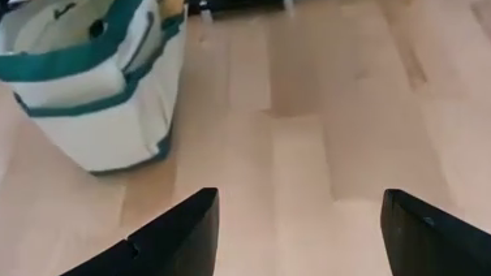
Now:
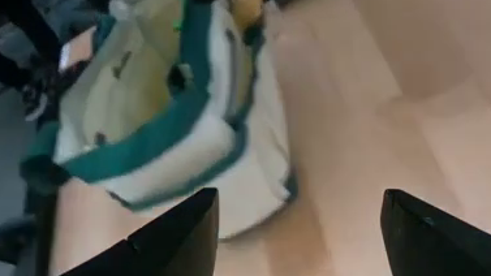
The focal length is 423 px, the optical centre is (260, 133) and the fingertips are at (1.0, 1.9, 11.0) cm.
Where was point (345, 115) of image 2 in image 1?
[224, 112]
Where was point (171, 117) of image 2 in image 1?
[81, 52]
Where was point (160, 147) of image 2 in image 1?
[65, 72]
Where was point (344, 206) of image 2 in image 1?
[196, 175]
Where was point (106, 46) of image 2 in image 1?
out of view
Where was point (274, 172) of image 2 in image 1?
[152, 131]
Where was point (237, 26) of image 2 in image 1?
[159, 13]
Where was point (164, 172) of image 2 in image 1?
[61, 91]
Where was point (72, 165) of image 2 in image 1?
out of view
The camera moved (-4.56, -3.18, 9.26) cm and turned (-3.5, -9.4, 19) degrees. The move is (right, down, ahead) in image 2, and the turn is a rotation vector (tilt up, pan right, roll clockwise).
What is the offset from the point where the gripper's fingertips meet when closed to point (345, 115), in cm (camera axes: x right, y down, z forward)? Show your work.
In image 1: (224, 112)
Lens distortion: small
Without the rotation = (224, 112) rotated by (3.5, 9.4, -19) degrees = (283, 88)
Shift in x = 283 - 345 = -62 px
Pixels from centre = 283 - 260 = 23 px
Depth = (focal length × move right - pixels from centre × move ahead) / shift = (423 × (-4.56) - 23 × 9.26) / (-62) = (-1928.88 - 212.98) / (-62) = -2141.86 / (-62) = 34.5 cm
Right of the camera = (x - centre x) × depth / focal length = (345 - 260) × 34.5 / 423 = 6.9 cm
Down from the camera = (y - centre y) × depth / focal length = (115 - 133) × 34.5 / 423 = -1.5 cm
From the fingertips = (right, down, depth) - fingertips = (6.9, -1.5, 34.5) - (1.0, 1.9, 11.0) = (5.9, -3.4, 23.5) cm
Between the fingers? no
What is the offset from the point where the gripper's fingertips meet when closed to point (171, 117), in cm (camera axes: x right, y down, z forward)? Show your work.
In image 1: (81, 52)
Lens distortion: small
Without the rotation = (81, 52) rotated by (3.5, 9.4, -19) degrees = (136, 80)
Shift in y = 80 - 117 = -37 px
Pixels from centre = 80 - 133 = -53 px
Depth = (focal length × move down - pixels from centre × move ahead) / shift = (423 × (-3.18) - (-53) × 9.26) / (-37) = (-1345.14 - (-490.78)) / (-37) = -854.36 / (-37) = 23.1 cm
Right of the camera = (x - centre x) × depth / focal length = (171 - 260) × 23.1 / 423 = -4.9 cm
Down from the camera = (y - centre y) × depth / focal length = (117 - 133) × 23.1 / 423 = -0.9 cm
From the fingertips = (right, down, depth) - fingertips = (-4.9, -0.9, 23.1) - (1.0, 1.9, 11.0) = (-5.9, -2.8, 12.1) cm
Between the fingers? no
